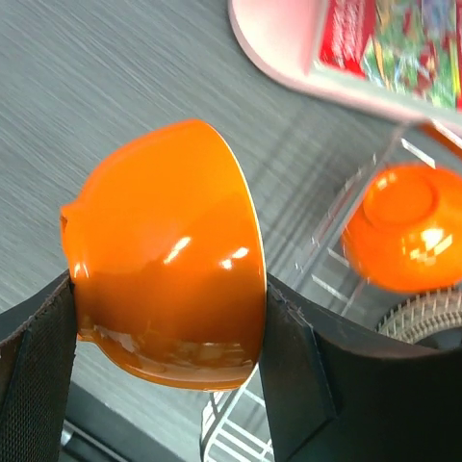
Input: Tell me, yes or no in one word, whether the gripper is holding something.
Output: Yes
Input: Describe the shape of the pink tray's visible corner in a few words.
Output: Smoothly rounded
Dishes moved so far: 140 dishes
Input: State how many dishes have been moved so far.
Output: So far, 140 dishes have been moved.
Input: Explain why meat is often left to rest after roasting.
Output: Resting helps the meat hold on to its juices when it is cut.
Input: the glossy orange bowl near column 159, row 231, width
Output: 6.5cm
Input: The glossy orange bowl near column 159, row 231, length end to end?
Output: 9.4cm
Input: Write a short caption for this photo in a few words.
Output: Gripper lifting an orange bowl
